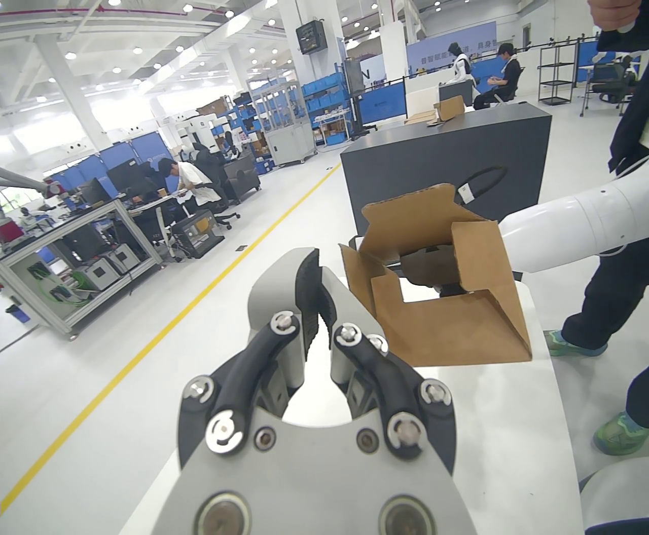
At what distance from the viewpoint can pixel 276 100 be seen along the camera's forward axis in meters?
5.186

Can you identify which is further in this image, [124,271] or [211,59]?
[211,59]

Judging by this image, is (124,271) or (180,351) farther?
(124,271)

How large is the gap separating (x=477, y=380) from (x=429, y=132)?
35.50 inches

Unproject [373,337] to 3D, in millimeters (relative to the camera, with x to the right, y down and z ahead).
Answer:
(21, 24, 88)

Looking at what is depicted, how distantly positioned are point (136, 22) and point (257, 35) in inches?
101.76

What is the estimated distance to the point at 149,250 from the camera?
2770 mm

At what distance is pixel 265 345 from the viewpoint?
0.080m

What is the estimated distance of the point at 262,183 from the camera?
5.136m

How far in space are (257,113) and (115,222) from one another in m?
3.943

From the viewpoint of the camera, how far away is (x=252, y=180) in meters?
4.534

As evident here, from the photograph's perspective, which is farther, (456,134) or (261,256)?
(261,256)

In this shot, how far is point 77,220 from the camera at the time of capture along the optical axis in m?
2.258

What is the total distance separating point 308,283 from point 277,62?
25.391ft

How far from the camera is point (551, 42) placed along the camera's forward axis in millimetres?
3792

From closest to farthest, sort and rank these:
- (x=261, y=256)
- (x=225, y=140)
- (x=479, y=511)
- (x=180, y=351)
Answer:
(x=479, y=511)
(x=180, y=351)
(x=261, y=256)
(x=225, y=140)

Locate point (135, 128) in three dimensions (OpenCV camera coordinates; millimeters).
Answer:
(-3865, -3042, 4930)

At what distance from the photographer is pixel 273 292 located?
102 mm

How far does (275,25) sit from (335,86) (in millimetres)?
2145

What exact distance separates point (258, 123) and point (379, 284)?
6.424 meters

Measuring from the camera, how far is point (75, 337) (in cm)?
215.4

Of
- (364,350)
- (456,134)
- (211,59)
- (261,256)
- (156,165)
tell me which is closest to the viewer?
(364,350)

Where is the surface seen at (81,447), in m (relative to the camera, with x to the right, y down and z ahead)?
(-1.307, 0.984, 1.214)
